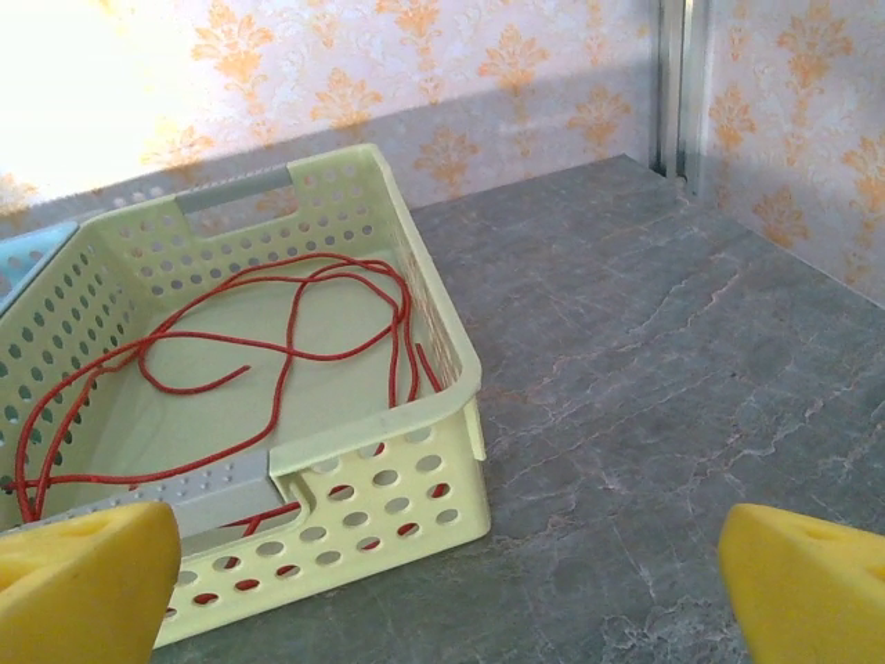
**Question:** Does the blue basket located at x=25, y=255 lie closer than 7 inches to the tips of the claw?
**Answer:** No

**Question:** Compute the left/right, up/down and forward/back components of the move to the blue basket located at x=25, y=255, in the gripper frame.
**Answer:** Left by 11.3 inches, then down by 1.7 inches, then forward by 11.0 inches

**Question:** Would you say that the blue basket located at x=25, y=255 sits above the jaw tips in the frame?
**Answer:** Yes

